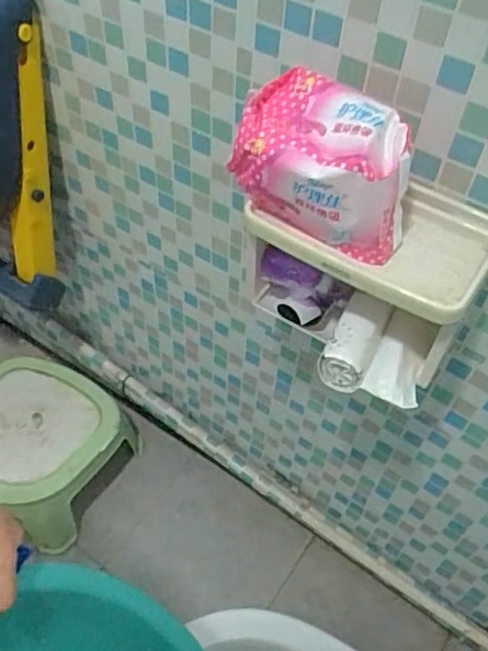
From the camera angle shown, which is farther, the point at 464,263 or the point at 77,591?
the point at 464,263

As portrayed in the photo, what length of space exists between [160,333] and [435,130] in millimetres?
674

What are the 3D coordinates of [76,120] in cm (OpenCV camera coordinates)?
(-22.6, -27.6, 85.4)

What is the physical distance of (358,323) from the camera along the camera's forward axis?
614 mm

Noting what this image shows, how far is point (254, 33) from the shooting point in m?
0.60

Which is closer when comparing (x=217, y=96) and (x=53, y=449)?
(x=217, y=96)

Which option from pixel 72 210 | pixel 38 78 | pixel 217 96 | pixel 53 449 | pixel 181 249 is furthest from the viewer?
pixel 53 449

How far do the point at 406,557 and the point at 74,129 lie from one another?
894mm

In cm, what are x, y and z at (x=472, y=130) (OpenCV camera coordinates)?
(19.5, -16.6, 54.4)

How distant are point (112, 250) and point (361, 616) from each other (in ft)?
2.66

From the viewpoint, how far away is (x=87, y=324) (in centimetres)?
127.6

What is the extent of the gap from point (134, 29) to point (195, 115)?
0.356 feet

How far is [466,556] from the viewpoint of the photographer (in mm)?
1003

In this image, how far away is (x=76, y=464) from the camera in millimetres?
1117

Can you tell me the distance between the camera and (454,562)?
1.04 meters

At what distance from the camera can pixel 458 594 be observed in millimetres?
1083

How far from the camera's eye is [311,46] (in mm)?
573

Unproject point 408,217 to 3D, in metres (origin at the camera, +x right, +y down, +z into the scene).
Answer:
(0.152, -0.100, 0.588)

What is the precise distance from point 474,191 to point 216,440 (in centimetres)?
79.0

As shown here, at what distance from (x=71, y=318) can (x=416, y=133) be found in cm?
88.7

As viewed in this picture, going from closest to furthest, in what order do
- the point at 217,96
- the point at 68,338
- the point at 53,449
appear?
the point at 217,96
the point at 53,449
the point at 68,338

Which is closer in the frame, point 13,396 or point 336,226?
point 336,226

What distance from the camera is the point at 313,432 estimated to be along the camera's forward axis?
3.411 ft
